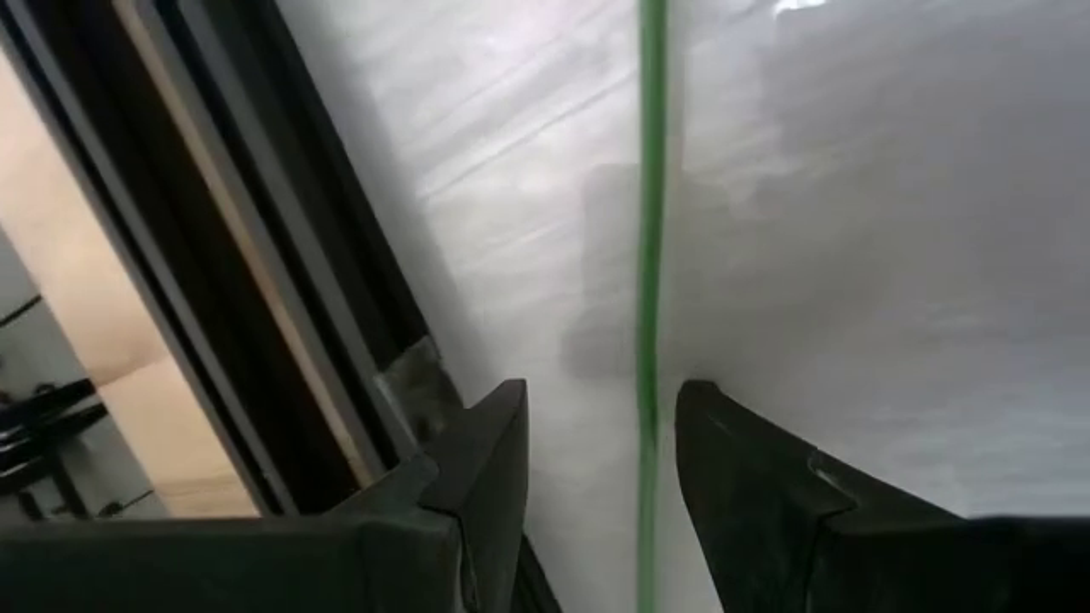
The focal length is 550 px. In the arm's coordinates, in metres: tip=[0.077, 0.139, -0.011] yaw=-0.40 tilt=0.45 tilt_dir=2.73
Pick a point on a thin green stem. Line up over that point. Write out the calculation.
Thin green stem: pixel (649, 271)
Spot straight below the gripper: (614, 391)
Gap right in the image ≈ 0.006 m
Gap up in the image ≈ 0.027 m
Image right, in the arm's axes = (cos(yaw), sin(yaw)) = (cos(-0.40), sin(-0.40)) = (0.921, -0.389)
Image up, in the arm's axes = (-sin(yaw), cos(yaw)) = (0.389, 0.921)
Move = gap right × image right + gap up × image up = 0.006 × (0.921, -0.389) + 0.027 × (0.389, 0.921) = (0.016, 0.023) m
Target = tip + move = (0.077, 0.139) + (0.016, 0.023) = (0.093, 0.162) m
Length of the move = √(0.016² + 0.023²) = 0.028 m
Lined up to begin with (within 0.02 m)? 0.028 ≥ 0.02, so no
